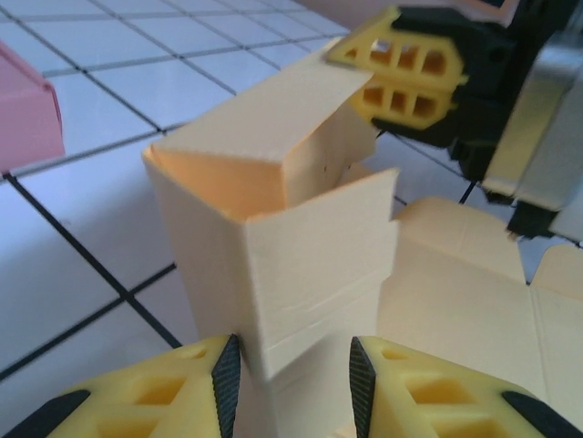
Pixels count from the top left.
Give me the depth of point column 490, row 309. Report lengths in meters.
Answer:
0.216 m
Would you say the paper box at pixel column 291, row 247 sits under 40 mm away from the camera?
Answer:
no
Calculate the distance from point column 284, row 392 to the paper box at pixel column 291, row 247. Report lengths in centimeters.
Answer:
4.7 cm
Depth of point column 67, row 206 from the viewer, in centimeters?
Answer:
19.0 cm
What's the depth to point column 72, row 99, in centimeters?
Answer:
25.9 cm
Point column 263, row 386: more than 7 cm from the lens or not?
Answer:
yes
